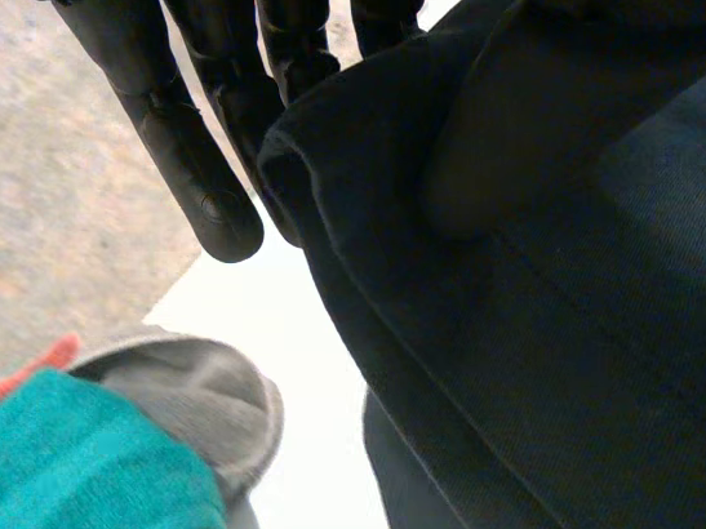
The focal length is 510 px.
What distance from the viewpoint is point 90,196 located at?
23.95 inches

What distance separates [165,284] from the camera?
2.206 ft

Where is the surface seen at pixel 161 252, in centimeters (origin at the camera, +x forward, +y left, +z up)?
(66.1, 24.7, 1.6)

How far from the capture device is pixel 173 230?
66.0 cm

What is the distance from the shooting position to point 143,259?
0.653m

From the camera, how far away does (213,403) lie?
31.8 centimetres

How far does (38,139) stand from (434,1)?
0.561 m

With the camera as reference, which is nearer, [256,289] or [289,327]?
[289,327]

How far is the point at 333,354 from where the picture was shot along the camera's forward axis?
0.341m

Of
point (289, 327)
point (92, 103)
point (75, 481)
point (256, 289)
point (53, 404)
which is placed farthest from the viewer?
point (92, 103)

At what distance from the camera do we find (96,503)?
245 mm

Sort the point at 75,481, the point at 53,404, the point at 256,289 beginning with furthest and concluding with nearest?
the point at 256,289 > the point at 53,404 > the point at 75,481

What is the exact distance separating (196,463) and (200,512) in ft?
0.125

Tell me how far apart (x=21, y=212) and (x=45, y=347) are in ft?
0.550

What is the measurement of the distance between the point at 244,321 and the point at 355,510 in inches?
9.55

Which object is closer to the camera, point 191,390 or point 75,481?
point 75,481

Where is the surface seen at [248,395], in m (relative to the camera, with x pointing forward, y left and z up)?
(0.326, 0.066, -0.083)

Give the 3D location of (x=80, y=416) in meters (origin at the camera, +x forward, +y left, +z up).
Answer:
(0.300, 0.159, -0.088)

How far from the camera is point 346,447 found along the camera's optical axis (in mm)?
280

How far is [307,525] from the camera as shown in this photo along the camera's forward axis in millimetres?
263

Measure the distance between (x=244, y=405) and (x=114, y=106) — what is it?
1.453ft

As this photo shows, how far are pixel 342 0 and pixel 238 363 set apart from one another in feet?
1.830
